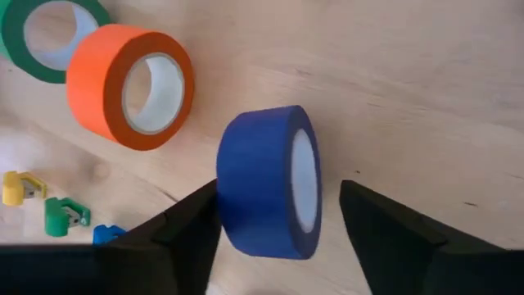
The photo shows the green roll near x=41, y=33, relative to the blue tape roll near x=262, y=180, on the left.
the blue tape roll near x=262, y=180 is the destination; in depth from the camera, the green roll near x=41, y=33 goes closer
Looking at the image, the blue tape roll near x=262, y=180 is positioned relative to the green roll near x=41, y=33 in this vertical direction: down.
